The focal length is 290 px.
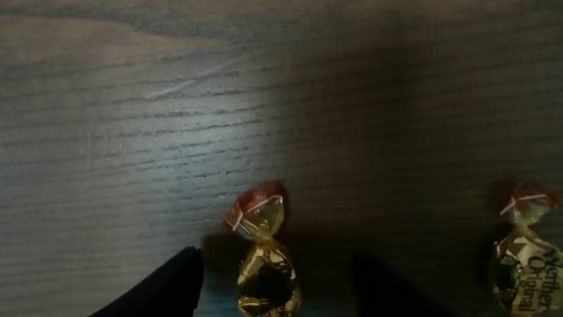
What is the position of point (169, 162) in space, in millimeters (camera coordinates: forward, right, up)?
(99, -38, 0)

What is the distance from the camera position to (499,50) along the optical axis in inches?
3.60

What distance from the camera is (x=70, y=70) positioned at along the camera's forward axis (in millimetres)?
97

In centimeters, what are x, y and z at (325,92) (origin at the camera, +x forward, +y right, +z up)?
(9.5, 1.5, 2.2)

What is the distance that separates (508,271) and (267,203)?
0.076 metres

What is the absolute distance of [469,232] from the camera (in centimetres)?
9.7

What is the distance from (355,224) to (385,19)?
6.8 centimetres

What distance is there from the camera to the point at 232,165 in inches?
3.84

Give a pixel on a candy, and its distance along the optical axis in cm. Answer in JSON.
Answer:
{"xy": [263, 263], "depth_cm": 8.7}

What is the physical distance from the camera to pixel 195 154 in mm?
98

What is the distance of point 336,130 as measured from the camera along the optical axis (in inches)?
3.76

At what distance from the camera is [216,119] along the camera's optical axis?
0.097 metres

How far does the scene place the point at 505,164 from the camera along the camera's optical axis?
0.095 metres

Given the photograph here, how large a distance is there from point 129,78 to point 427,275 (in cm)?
12.2

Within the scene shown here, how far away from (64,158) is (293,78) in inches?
3.30
